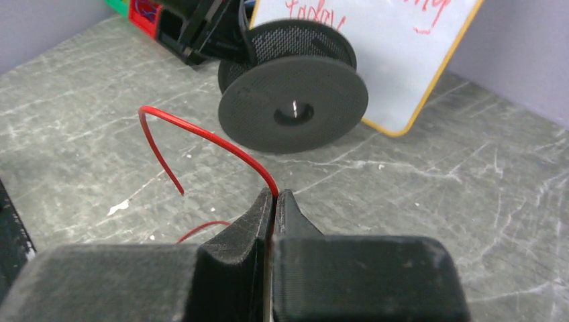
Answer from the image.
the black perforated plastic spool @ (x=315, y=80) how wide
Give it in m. 0.183 m
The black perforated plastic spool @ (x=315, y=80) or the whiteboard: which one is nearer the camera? the black perforated plastic spool
